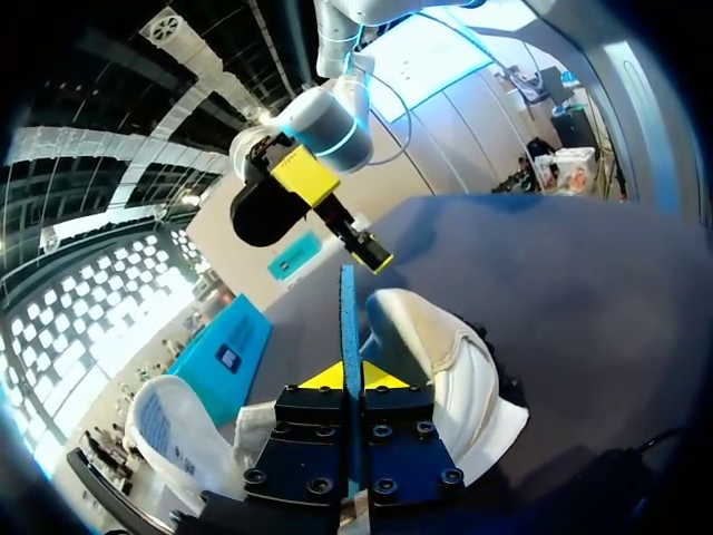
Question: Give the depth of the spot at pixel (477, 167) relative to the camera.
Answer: About 1.980m

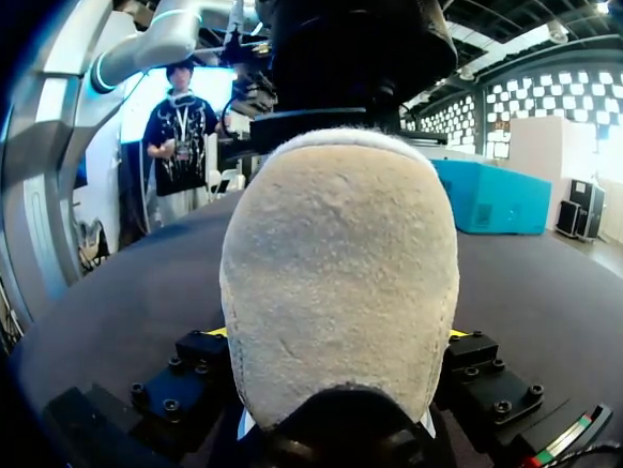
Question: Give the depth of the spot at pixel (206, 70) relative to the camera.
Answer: About 1.468m

